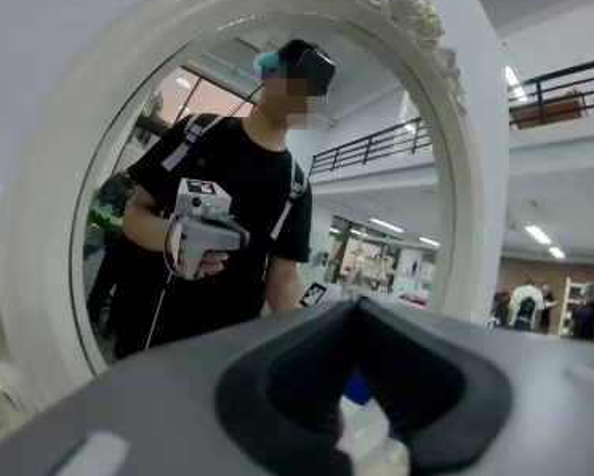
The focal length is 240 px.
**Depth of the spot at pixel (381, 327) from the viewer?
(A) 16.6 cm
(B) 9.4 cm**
(B) 9.4 cm

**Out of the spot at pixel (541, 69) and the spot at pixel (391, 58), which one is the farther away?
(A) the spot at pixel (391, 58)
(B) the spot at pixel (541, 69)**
(B) the spot at pixel (541, 69)

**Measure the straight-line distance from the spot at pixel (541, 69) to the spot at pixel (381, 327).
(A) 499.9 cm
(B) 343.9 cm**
(A) 499.9 cm

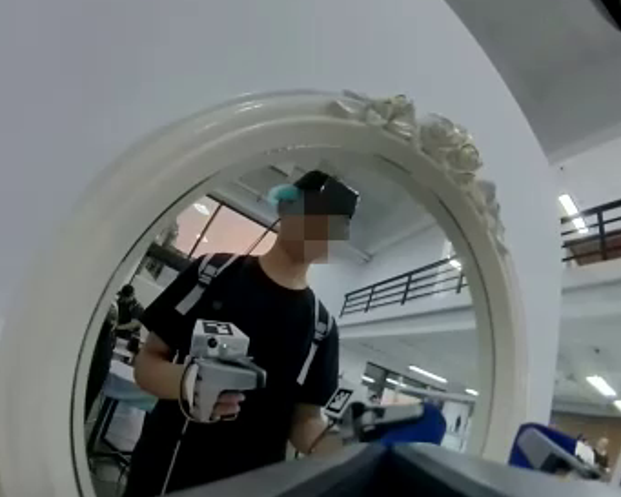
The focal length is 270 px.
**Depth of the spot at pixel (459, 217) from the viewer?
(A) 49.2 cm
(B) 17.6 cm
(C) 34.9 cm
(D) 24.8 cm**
(C) 34.9 cm

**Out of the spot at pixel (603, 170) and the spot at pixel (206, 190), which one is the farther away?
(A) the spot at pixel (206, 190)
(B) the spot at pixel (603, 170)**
(B) the spot at pixel (603, 170)

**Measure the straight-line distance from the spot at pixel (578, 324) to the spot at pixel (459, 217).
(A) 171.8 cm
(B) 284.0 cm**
(B) 284.0 cm

